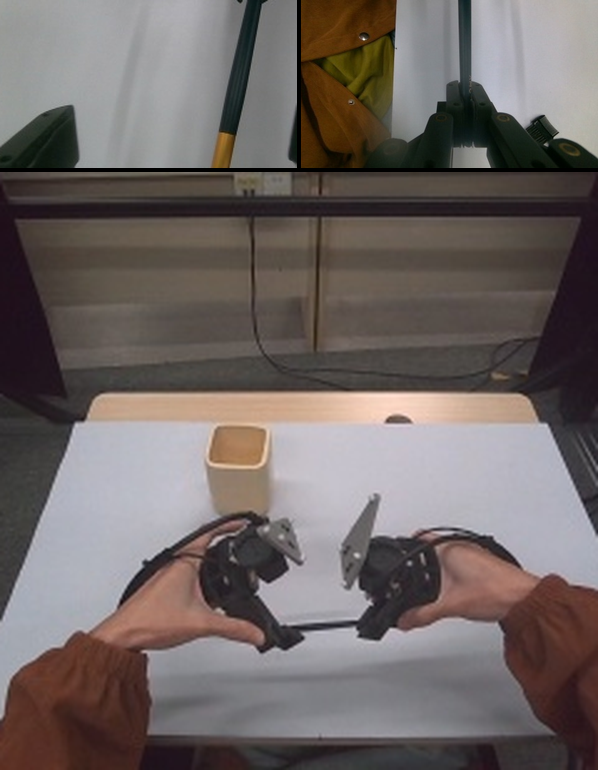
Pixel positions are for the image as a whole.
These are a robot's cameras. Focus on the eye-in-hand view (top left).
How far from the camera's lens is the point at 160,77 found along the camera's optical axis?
0.198m

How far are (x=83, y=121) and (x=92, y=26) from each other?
7.5cm

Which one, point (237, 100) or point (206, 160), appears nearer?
point (237, 100)

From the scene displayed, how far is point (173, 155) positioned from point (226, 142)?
86 mm

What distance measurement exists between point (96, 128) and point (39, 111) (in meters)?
0.043

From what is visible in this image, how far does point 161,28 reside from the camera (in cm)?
21.0

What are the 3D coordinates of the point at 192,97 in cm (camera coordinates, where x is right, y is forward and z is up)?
(3.4, 19.5, -1.1)

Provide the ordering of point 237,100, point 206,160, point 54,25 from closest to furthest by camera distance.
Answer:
point 237,100 < point 206,160 < point 54,25

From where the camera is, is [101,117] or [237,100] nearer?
[237,100]

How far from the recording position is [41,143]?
6.9 cm

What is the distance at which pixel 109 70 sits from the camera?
198 mm

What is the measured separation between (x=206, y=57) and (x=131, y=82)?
63mm

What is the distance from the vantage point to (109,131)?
7.28 inches

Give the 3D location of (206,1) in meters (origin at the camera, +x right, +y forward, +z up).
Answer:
(0.049, 0.219, 0.069)

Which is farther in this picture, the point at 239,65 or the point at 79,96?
the point at 79,96

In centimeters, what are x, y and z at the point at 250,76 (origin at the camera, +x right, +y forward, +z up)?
(8.1, 20.2, 0.6)

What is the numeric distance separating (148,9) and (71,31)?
6.4cm

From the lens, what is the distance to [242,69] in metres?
0.106

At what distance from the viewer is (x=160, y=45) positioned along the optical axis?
0.675ft

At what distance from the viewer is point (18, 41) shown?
20.0cm

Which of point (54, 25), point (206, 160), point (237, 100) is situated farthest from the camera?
point (54, 25)

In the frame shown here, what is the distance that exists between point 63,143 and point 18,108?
12.6 cm

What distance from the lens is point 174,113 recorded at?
0.627 feet
